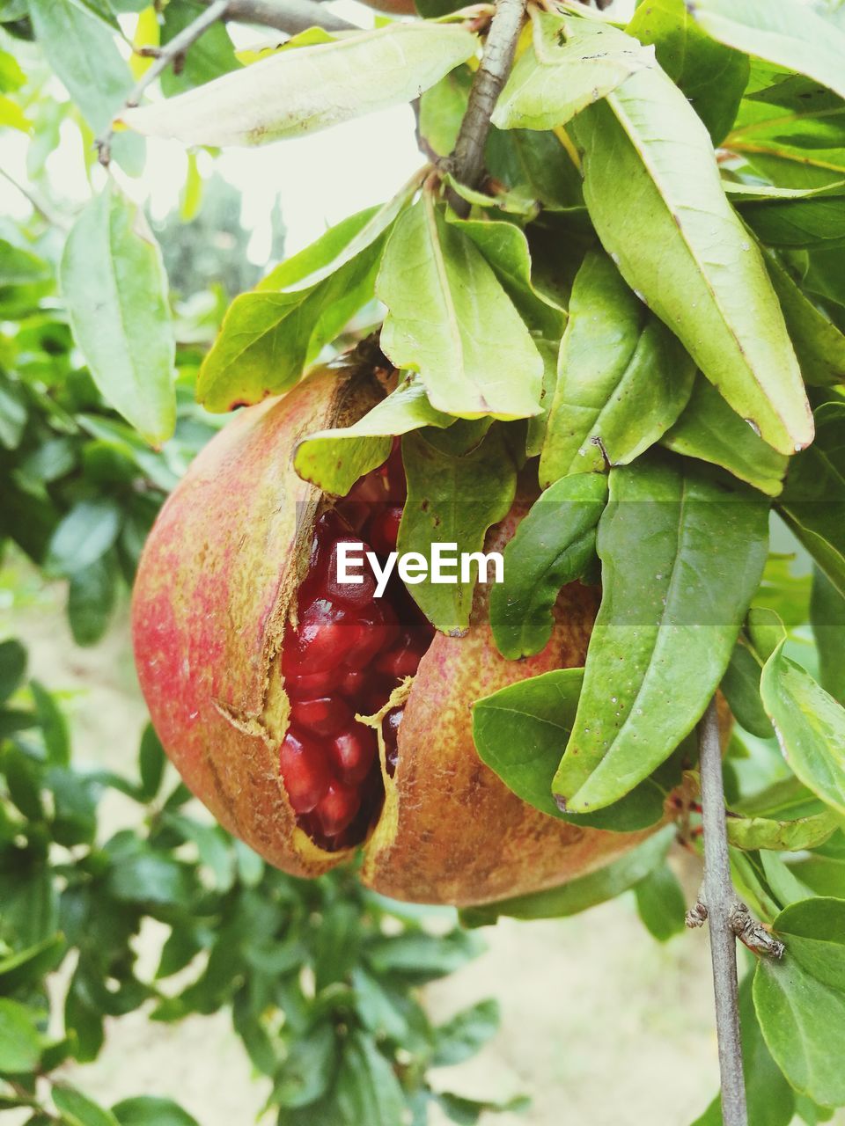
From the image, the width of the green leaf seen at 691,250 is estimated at 0.7 in.
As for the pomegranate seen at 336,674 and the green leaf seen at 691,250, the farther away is the pomegranate.
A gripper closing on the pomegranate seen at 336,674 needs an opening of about 3.4 in.
